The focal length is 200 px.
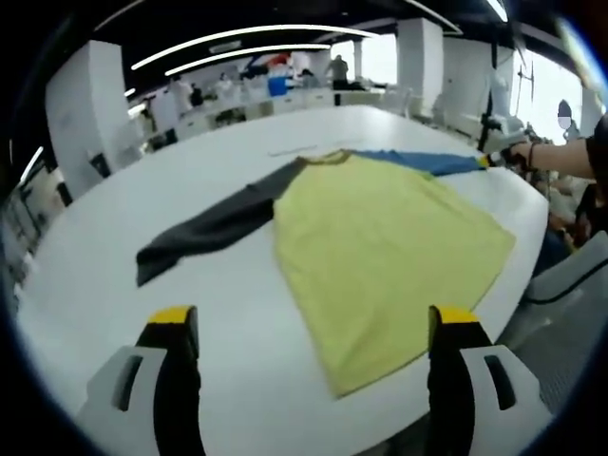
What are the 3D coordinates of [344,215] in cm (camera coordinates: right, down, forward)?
(4.9, -1.4, 30.3)

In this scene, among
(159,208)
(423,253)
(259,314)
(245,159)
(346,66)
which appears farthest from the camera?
(346,66)

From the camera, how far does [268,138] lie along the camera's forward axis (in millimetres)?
640

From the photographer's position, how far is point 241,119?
4.170 meters

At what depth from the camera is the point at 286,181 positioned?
15.40 inches

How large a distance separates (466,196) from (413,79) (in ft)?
14.929

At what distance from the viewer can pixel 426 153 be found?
0.494m

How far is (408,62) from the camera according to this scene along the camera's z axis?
2.996 metres

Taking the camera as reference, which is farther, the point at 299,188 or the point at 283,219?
the point at 299,188

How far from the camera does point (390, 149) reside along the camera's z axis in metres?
0.515

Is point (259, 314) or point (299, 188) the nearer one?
point (259, 314)

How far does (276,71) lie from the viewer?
483.6 cm

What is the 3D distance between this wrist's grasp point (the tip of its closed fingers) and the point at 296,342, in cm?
8.0

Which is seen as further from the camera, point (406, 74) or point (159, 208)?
point (406, 74)

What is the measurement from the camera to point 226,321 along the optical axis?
18.8 cm

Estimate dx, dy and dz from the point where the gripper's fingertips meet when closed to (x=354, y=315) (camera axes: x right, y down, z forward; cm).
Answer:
(4.6, 4.2, 6.3)

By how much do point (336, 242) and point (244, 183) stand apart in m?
0.250

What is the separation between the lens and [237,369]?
0.487ft

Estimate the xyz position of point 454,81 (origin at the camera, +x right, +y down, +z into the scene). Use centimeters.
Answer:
(325.7, -326.9, 284.9)

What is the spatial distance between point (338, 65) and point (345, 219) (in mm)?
4973

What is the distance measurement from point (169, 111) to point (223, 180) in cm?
212.2

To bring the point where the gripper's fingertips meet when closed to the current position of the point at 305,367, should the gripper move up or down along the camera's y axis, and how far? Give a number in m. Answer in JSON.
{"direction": "down", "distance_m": 0.080}

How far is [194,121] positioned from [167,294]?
7.439 ft

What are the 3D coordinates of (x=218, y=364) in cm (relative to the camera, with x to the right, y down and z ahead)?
(-9.3, 13.9, 15.0)

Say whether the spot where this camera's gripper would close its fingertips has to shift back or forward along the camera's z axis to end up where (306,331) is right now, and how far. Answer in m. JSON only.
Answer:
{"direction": "forward", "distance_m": 0.057}

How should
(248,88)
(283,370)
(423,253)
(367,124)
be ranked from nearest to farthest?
(283,370) < (423,253) < (367,124) < (248,88)

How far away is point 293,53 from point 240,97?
445.4 cm
